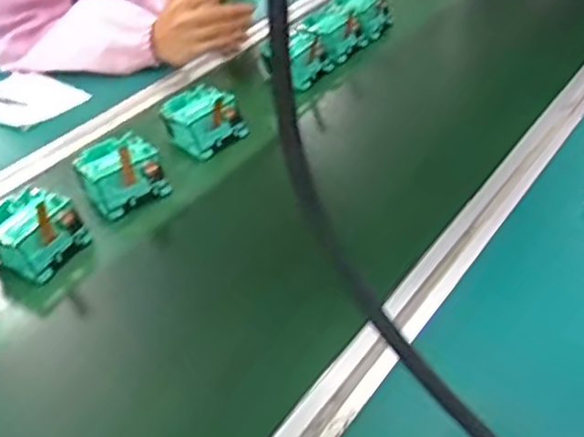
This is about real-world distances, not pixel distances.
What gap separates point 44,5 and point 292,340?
565mm

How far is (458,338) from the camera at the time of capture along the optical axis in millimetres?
939

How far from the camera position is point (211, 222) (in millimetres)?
783

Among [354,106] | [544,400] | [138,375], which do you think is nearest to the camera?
[138,375]

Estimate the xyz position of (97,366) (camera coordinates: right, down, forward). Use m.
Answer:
(-0.217, 0.165, 0.749)

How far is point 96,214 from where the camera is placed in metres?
0.659

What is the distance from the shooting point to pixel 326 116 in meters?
0.828

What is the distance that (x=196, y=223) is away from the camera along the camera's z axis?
77.8 centimetres

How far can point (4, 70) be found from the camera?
3.122 ft

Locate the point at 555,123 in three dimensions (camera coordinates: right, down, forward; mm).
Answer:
(276, -100, 753)

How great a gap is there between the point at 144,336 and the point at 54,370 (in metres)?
0.107

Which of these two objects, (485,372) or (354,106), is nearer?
(354,106)

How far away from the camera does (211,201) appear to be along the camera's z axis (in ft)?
2.534

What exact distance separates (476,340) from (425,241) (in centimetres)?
15.7

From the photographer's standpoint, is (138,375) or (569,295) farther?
(569,295)

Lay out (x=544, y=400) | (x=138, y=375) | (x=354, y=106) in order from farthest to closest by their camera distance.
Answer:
(x=544, y=400), (x=354, y=106), (x=138, y=375)

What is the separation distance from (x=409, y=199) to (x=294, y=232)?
7.60 inches

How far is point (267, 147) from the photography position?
2.581ft

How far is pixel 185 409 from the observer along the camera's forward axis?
787 mm

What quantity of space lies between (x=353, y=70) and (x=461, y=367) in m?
0.429

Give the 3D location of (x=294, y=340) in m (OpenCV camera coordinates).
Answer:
(0.003, 0.148, 0.836)

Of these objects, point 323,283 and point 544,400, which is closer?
point 323,283

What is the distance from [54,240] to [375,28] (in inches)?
22.19
